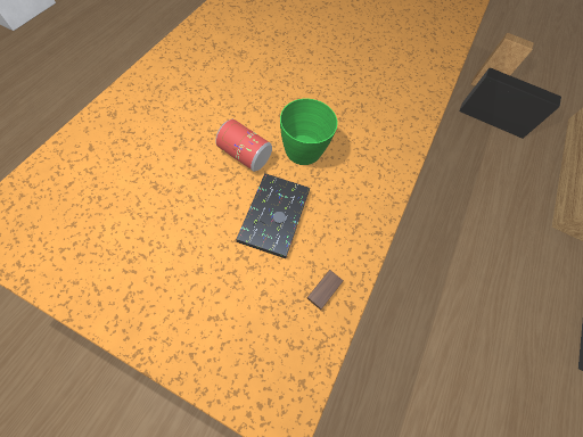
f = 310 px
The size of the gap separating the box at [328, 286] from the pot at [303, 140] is 25.2 centimetres.
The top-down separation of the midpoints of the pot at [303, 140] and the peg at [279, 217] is 20.3 centimetres.
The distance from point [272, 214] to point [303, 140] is 22.5 centimetres.
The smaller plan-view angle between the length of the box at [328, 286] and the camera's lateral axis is 50 degrees.
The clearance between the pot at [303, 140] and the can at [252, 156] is 2.6 centimetres.
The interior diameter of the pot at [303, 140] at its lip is 12.0 centimetres.
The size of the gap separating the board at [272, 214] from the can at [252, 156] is 1.9 centimetres.
